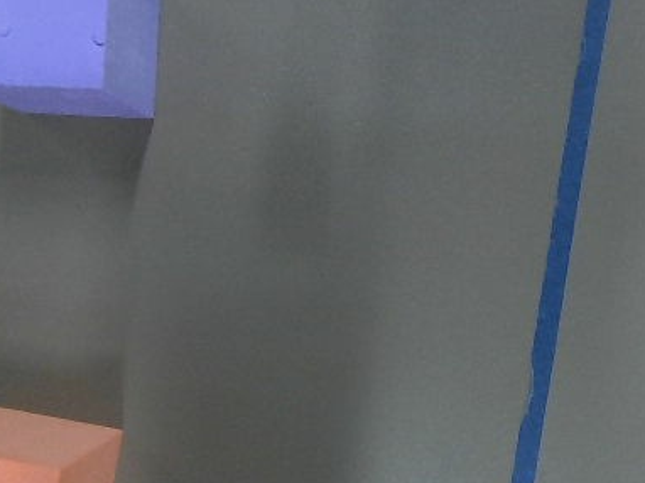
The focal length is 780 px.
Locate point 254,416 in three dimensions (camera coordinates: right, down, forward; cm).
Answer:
(-3.0, 7.8, 35.4)

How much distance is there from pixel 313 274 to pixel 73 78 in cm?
12.8

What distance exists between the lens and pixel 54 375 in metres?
0.363

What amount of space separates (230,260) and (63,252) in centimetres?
7.6

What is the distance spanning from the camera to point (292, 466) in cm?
35.2

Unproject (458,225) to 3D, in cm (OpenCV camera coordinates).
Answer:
(6.1, -0.7, 34.5)

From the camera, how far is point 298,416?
35.2 cm

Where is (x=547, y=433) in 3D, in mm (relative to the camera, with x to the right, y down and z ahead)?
(100, 85, 340)

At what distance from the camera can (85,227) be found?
0.363 metres

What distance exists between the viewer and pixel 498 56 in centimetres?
34.5

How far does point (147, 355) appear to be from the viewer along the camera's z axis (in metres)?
0.359

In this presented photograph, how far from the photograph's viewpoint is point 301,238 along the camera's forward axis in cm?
35.3

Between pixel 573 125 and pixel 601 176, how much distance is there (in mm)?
26

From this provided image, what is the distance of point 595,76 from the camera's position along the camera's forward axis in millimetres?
340

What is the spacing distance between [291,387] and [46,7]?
0.186 m

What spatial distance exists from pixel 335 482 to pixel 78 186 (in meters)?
0.176

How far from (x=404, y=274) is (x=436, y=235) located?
0.074 ft

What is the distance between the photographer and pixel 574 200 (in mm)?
340
